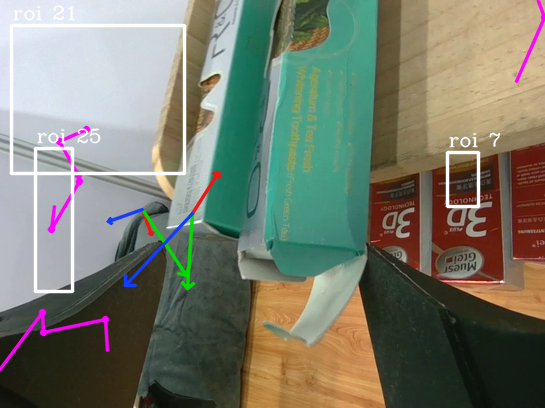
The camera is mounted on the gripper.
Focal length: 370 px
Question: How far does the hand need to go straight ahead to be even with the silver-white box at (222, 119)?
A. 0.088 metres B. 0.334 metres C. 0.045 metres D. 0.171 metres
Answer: A

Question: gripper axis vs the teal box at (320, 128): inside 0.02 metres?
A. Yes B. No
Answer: B

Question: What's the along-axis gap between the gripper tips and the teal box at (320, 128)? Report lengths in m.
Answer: 0.030 metres

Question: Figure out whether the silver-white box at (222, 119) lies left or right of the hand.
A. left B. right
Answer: A

